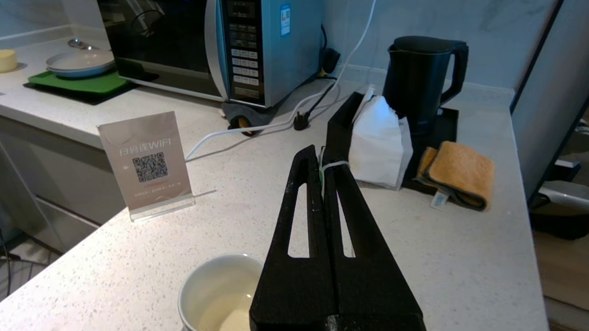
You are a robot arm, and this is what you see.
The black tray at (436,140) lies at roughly 26.9 inches from the camera.
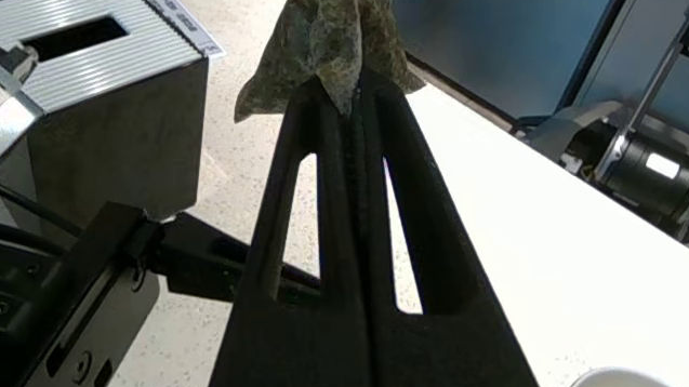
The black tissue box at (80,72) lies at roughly 16.5 inches from the camera.
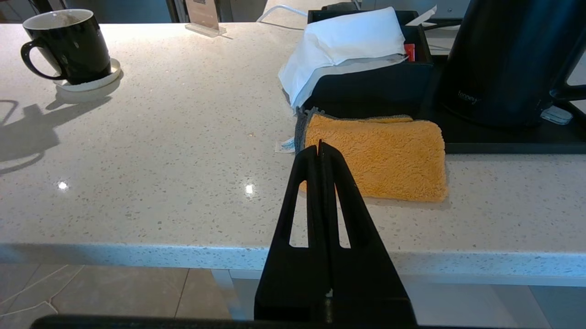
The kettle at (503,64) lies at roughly 12.3 inches from the camera.
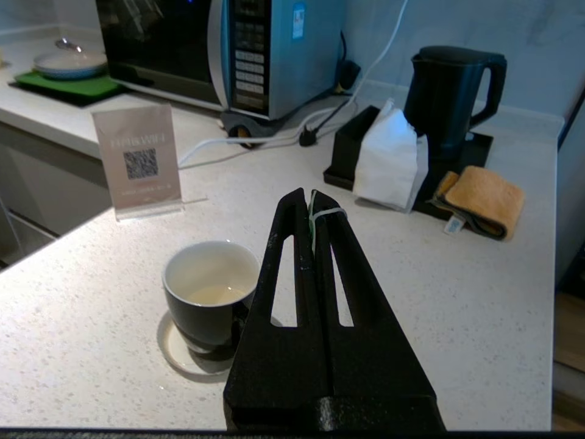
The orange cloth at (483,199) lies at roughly 24.1 inches from the camera.
